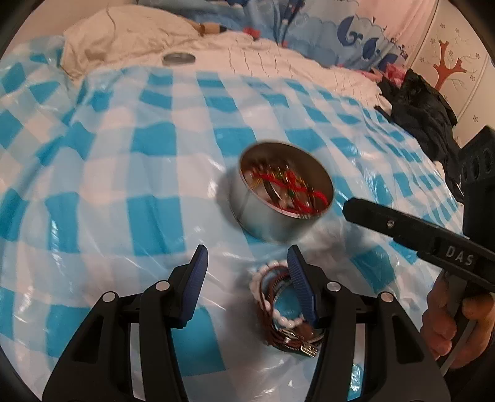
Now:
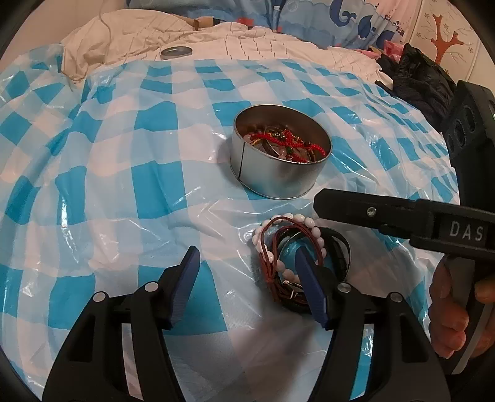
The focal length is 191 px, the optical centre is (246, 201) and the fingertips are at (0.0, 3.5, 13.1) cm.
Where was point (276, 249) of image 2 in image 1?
[273, 298]
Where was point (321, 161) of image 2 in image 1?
[323, 211]
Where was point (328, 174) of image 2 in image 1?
[326, 218]
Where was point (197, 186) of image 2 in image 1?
[195, 228]
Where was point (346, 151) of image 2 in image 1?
[344, 191]
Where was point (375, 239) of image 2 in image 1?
[364, 283]
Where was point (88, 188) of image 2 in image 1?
[80, 219]
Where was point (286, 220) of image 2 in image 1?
[283, 269]
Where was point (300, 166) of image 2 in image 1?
[302, 218]
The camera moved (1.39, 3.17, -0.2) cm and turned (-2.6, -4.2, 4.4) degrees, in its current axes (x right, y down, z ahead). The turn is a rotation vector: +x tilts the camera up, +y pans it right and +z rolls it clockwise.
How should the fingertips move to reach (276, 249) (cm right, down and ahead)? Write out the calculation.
In image 1: (273, 298)
Lens distortion: too large to triangulate
Estimated depth ≈ 13.9 cm
Right of the camera ≈ 2.3 cm
Down from the camera ≈ 3.6 cm
From the fingertips = (right, down, depth) − fingertips = (2.3, 3.6, 13.9) − (0.0, 3.5, 13.1) = (2.3, 0.1, 0.8) cm
Between the fingers? maybe
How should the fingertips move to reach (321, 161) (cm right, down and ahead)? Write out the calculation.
In image 1: (323, 211)
Lens distortion: too large to triangulate
Estimated depth ≈ 15.0 cm
Right of the camera ≈ 6.4 cm
Down from the camera ≈ -3.4 cm
From the fingertips = (right, down, depth) − fingertips = (6.4, -3.4, 15.0) − (0.0, 3.5, 13.1) = (6.4, -6.9, 1.9) cm
Between the fingers? no
